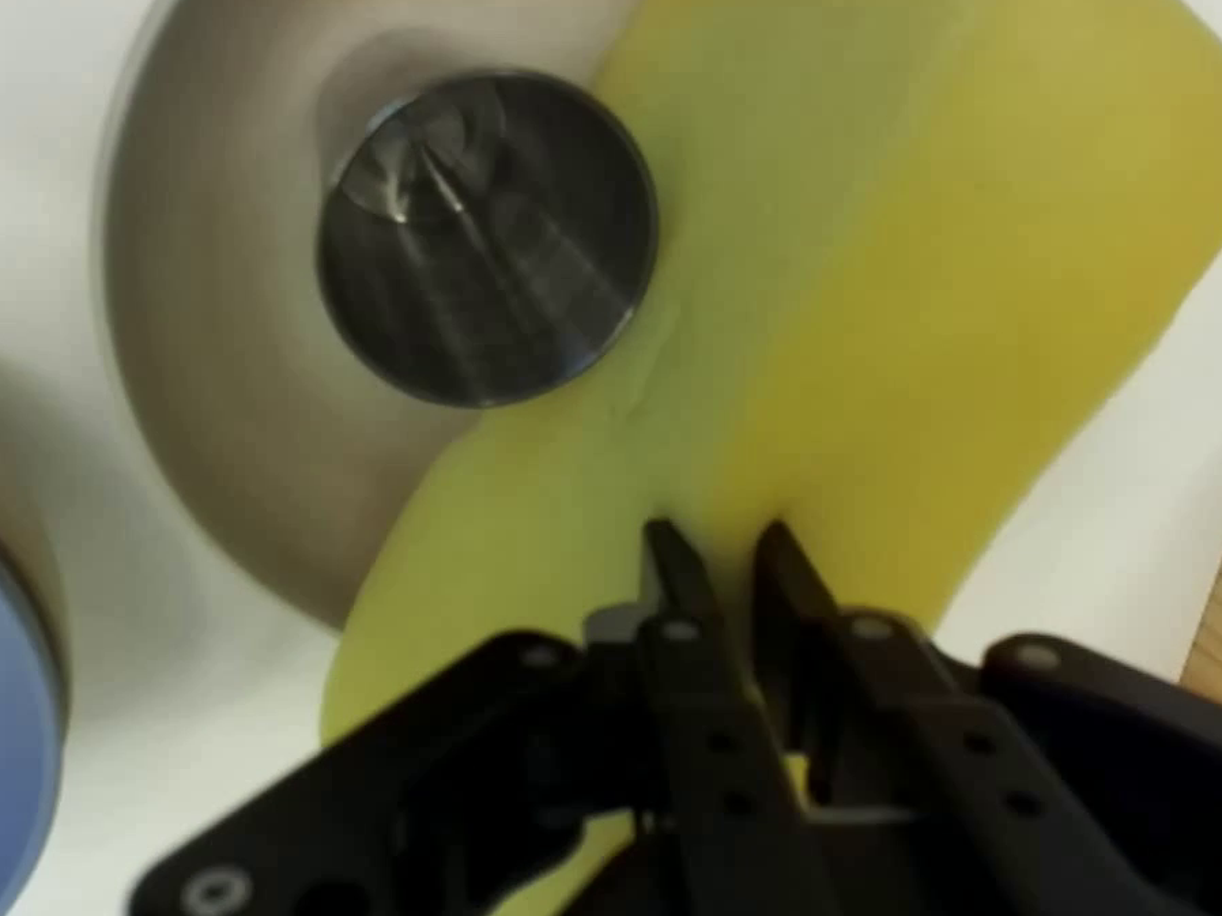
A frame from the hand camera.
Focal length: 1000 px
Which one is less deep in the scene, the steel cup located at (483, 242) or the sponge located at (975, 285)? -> sponge
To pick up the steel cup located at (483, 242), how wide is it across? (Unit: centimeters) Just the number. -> 5.4
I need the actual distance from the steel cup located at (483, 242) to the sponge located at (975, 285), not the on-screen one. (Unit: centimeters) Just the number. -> 8.0
